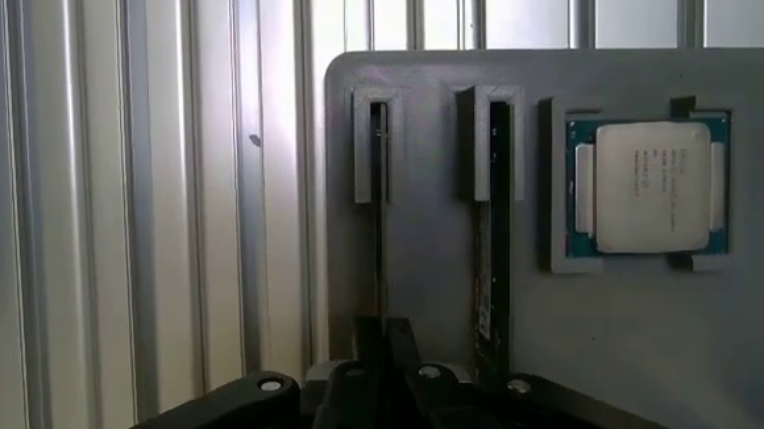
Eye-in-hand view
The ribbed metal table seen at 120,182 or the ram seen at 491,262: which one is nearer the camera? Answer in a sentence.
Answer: From the camera's viewpoint, the closer of the ribbed metal table seen at 120,182 and the ram seen at 491,262 is the ram.
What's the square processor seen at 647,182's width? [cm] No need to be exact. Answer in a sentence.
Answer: A grasp on the square processor seen at 647,182 requires a jaw opening of about 5 centimeters.
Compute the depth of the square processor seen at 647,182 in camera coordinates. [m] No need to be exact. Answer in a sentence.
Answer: Seen from the camera, the square processor seen at 647,182 lies at a depth of 0.16 meters.
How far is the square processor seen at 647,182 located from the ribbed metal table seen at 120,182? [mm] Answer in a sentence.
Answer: The vector from the square processor seen at 647,182 to the ribbed metal table seen at 120,182 has a length of 179 millimeters.
